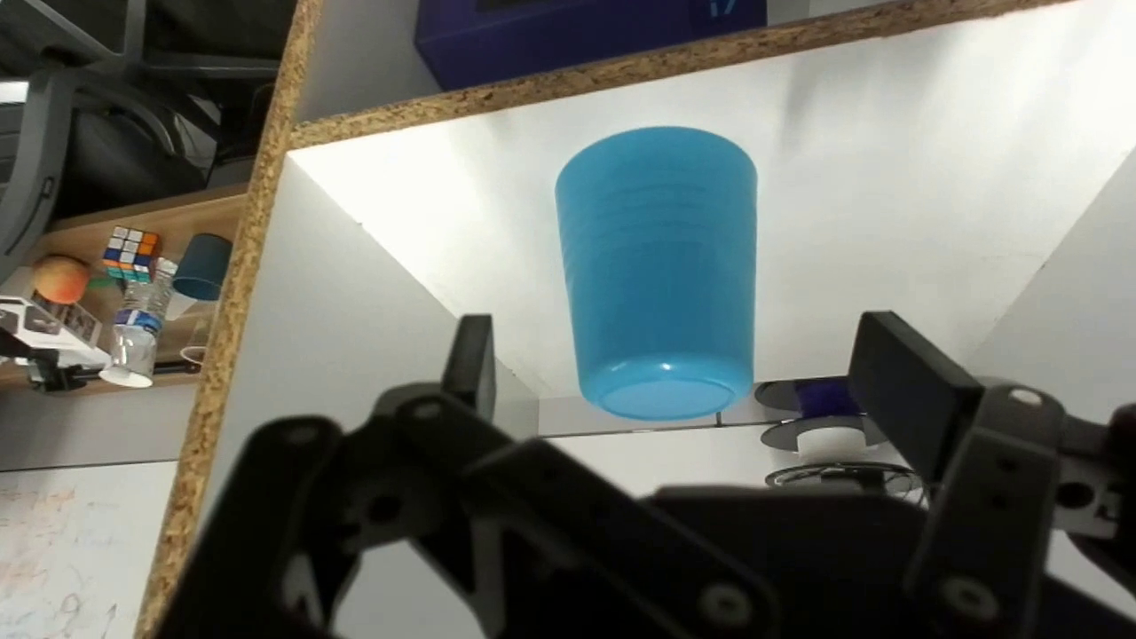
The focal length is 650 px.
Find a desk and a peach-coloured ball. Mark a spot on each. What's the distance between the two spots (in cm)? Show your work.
Desk: pixel (169, 216), depth ~ 89.2 cm
Peach-coloured ball: pixel (59, 280), depth ~ 95.2 cm
Offset in the image plane ~ 21.4 cm
Depth offset = 95.2 - 89.2 = 6.0 cm
Total distance = sqrt(offset in the image plane**2 + depth offset**2) = sqrt(21.4**2 + 6.0**2) = 22.2 cm
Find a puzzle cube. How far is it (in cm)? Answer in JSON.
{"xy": [130, 253], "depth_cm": 90.2}
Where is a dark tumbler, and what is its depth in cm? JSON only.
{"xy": [204, 265], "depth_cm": 92.1}
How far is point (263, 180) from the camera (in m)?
0.24
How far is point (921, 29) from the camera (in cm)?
18.9
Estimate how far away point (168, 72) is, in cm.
116.6
